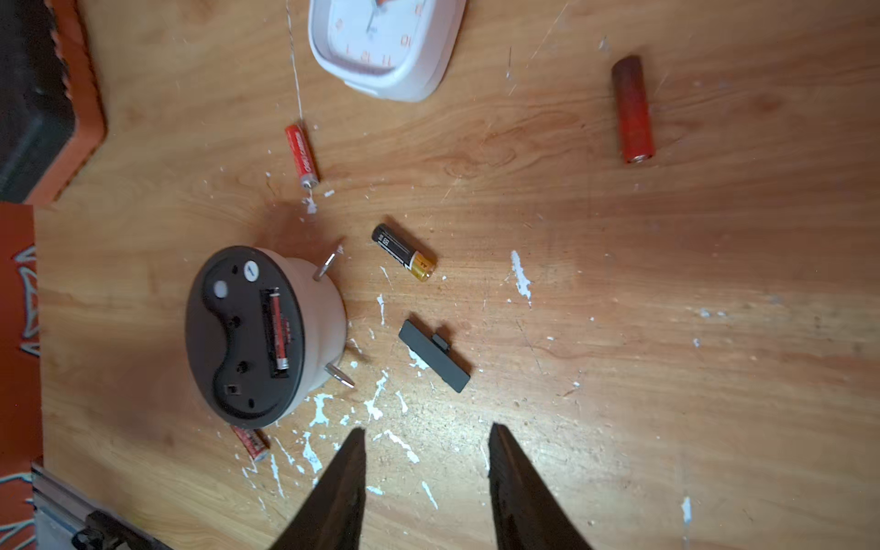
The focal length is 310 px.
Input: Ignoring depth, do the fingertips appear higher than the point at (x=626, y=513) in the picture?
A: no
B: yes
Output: B
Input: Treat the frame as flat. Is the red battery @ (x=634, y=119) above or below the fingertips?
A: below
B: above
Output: B
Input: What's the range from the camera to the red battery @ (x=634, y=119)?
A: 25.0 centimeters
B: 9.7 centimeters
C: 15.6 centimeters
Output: C
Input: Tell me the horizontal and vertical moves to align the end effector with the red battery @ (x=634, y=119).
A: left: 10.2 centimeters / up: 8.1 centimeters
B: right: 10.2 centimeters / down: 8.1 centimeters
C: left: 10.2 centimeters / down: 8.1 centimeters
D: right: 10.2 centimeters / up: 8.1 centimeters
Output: D
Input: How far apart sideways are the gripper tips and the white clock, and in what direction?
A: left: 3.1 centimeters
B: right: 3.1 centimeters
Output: A
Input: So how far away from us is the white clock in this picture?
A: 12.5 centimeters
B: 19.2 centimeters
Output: B
